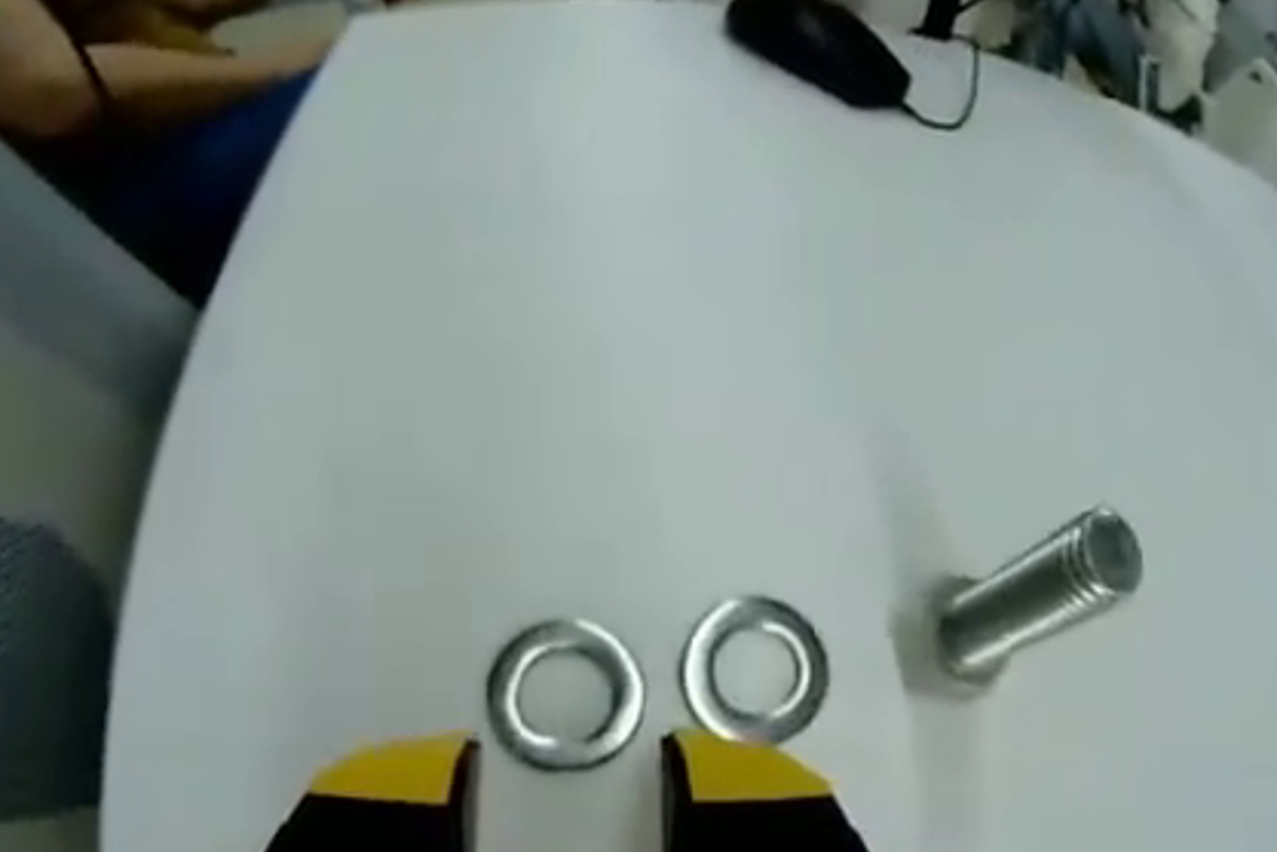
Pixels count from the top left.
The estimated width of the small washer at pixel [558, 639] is 3.6cm.
